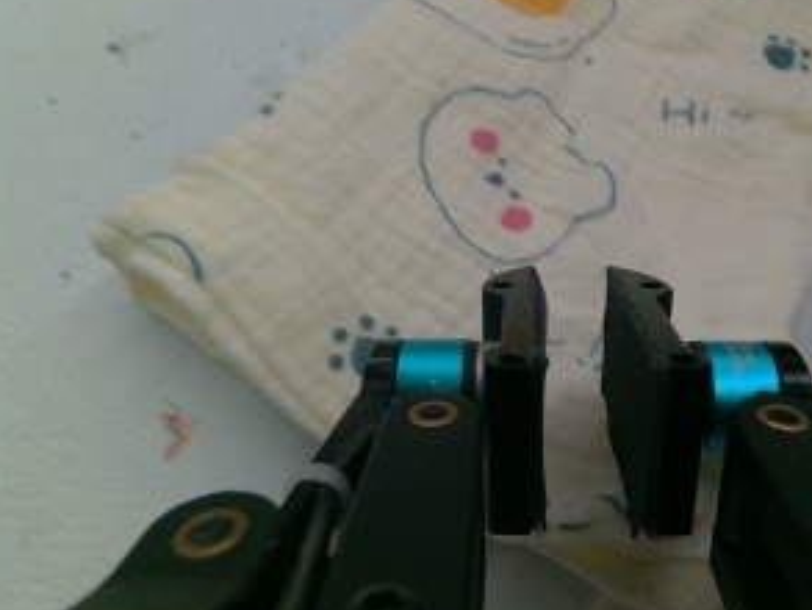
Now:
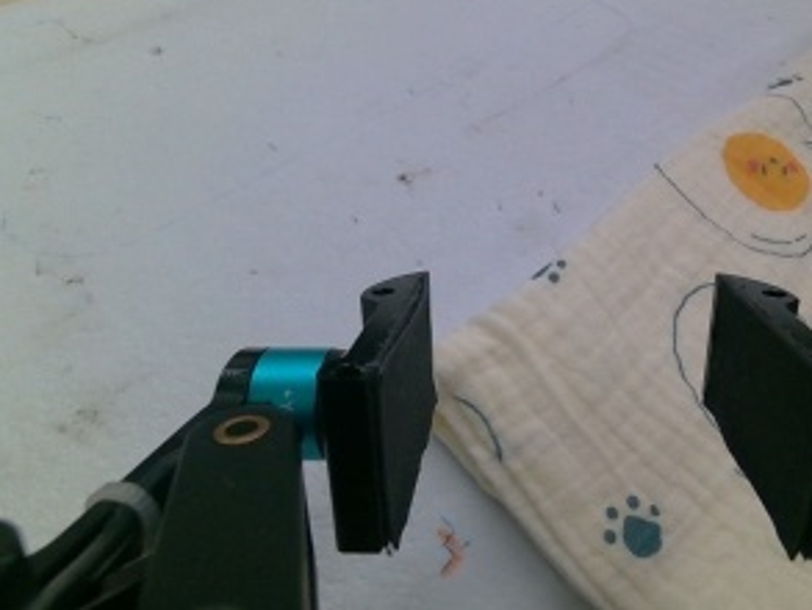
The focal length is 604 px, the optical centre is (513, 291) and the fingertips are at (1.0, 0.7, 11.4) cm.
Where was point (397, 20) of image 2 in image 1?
out of view
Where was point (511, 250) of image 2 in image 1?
[249, 106]
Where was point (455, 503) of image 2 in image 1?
[178, 379]
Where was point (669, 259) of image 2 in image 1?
[414, 68]
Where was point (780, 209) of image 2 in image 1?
[541, 15]
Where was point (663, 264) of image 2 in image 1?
[407, 74]
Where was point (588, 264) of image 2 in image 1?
[312, 86]
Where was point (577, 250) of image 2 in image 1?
[304, 77]
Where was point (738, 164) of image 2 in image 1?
out of view
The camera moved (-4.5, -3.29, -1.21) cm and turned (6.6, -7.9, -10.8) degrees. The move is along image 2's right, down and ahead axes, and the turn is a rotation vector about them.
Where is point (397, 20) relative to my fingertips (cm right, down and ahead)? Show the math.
Match in image 1: out of view, so can't triangulate
Depth by eye ≈ 30.8 cm
Right of the camera = (x − centre x) × depth ÷ focal length = (397 − 513) × 30.8 ÷ 604 = -5.9 cm
Down from the camera = (y − centre y) × depth ÷ focal length = (20 − 291) × 30.8 ÷ 604 = -13.8 cm
From the fingertips = (right, down, depth) − fingertips = (-5.9, -13.8, 30.8) − (1.0, 0.7, 11.4) = (-6.9, -14.5, 19.4) cm
Would the fingertips close on that exact spot? no
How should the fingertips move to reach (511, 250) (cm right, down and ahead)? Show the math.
Match in image 1: (249, 106)
Lens distortion: small
Without the rotation = (249, 106) rotated by (-6.6, 7.9, 10.8) degrees = (379, 151)
Shift in x = 379 − 511 = -132 px
Pixels from centre = 379 − 513 = -134 px
Depth = (focal length × move right − pixels from centre × move ahead) ÷ shift = (604 × (-4.5) − (-134) × (-1.21)) ÷ (-132) = (-2718 − 162.14) ÷ (-132) = -2880.14 ÷ (-132) = 21.8 cm
Right of the camera = (x − centre x) × depth ÷ focal length = (511 − 513) × 21.8 ÷ 604 = -0.1 cm
Down from the camera = (y − centre y) × depth ÷ focal length = (250 − 291) × 21.8 ÷ 604 = -1.5 cm
From the fingertips = (right, down, depth) − fingertips = (-0.1, -1.5, 21.8) − (1.0, 0.7, 11.4) = (-1.1, -2.2, 10.4) cm
Would the fingertips close on that exact spot? no
